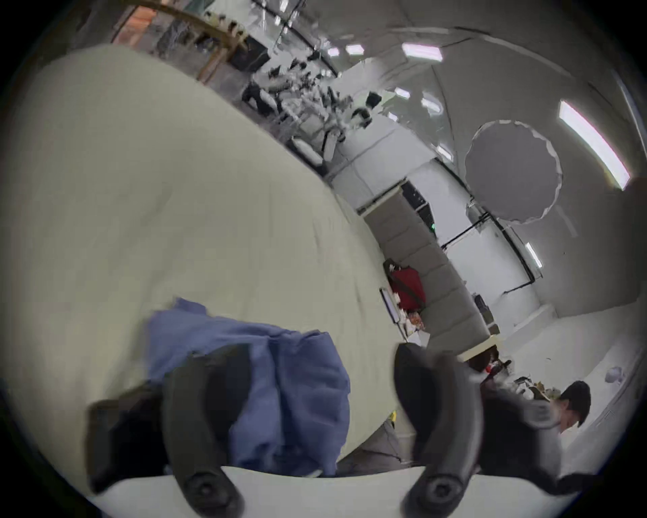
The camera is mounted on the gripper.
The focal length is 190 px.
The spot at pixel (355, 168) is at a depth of 321.5 cm.
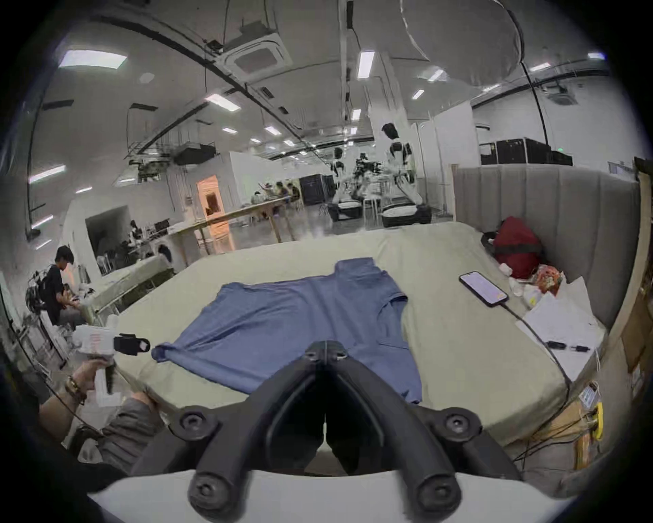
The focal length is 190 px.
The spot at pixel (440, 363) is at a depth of 28.2 cm.
